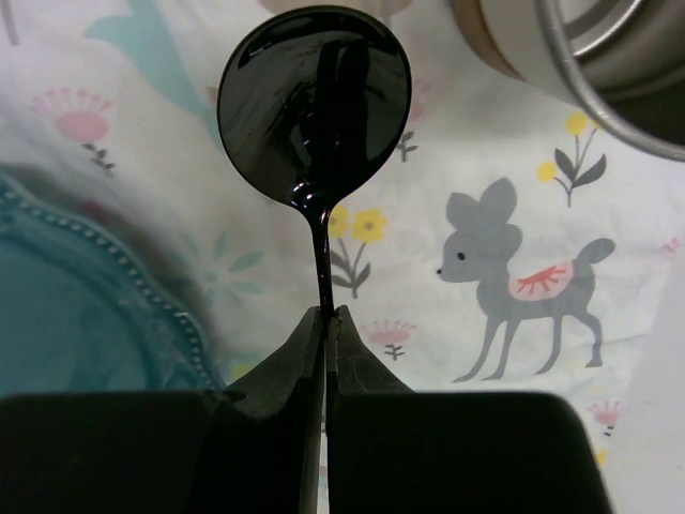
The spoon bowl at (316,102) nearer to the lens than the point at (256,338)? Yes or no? Yes.
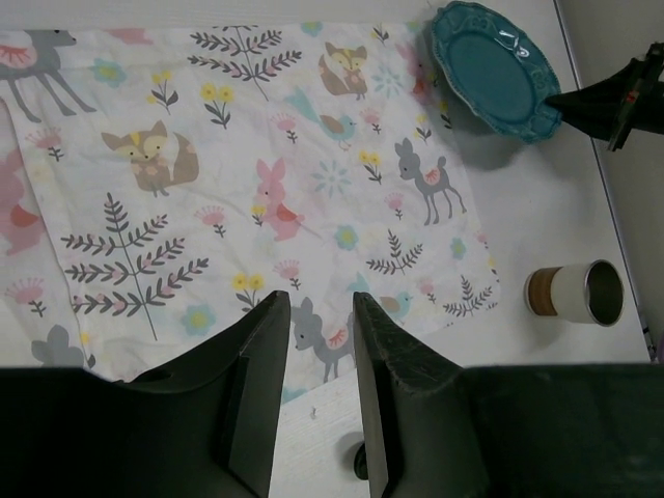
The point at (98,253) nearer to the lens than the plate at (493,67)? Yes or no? Yes.
